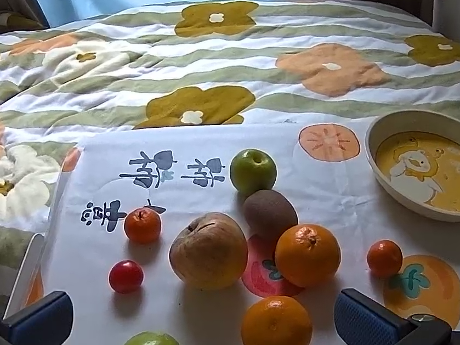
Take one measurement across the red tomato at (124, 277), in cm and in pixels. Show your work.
Real size ~ 3.5 cm
Edge pixels: (108, 283), (143, 271)
Apparent size = sqrt((143 - 108)**2 + (283 - 271)**2) = 37 px
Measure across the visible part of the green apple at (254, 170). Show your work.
Real size ~ 5.3 cm
Edge pixels: (230, 179), (275, 163)
Apparent size = sqrt((275 - 230)**2 + (179 - 163)**2) = 48 px
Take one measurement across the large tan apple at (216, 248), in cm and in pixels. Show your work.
Real size ~ 6.9 cm
Edge pixels: (183, 281), (239, 226)
Apparent size = sqrt((239 - 183)**2 + (281 - 226)**2) = 78 px
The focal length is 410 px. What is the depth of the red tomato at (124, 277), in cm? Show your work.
Distance from the camera = focal length * real size / apparent size = 410 * 3.5 / 37 = 38.8 cm
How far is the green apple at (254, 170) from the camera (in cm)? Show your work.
Distance from the camera = focal length * real size / apparent size = 410 * 5.3 / 48 = 45.3 cm
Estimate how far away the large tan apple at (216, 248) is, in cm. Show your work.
Distance from the camera = focal length * real size / apparent size = 410 * 6.9 / 78 = 36.3 cm
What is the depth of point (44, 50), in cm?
118.9
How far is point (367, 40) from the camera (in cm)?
110.9
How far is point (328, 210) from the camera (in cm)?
44.5
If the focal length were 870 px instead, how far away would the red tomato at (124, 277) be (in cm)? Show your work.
Distance from the camera = focal length * real size / apparent size = 870 * 3.5 / 37 = 82.3 cm
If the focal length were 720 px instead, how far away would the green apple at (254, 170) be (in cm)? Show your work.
Distance from the camera = focal length * real size / apparent size = 720 * 5.3 / 48 = 79.5 cm
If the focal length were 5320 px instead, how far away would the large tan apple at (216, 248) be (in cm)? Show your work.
Distance from the camera = focal length * real size / apparent size = 5320 * 6.9 / 78 = 470.6 cm
